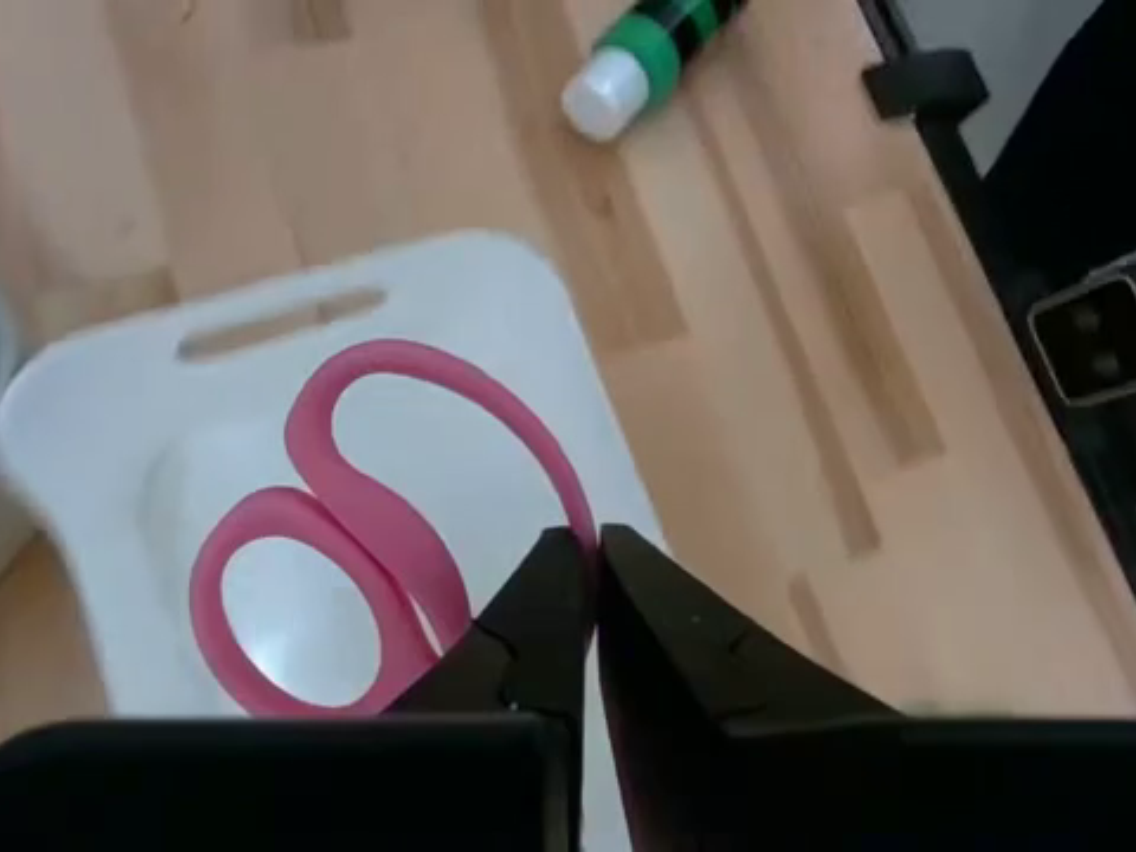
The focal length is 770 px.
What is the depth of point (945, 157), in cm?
33.9
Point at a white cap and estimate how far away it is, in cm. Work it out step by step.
Pixel: (607, 93)
Opposite edges: (574, 127), (638, 63)
Size in pixels = √((638 - 574)² + (127 - 63)²) = 91 px
Real size ≈ 3.2 cm
Depth = focal length × real size / size in pixels = 770 × 3.2 / 91 = 27.1 cm
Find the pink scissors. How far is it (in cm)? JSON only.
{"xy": [349, 519], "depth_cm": 10.1}
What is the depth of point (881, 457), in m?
0.298
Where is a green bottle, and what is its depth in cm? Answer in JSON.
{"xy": [649, 46], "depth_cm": 28.7}
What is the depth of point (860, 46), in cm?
34.6
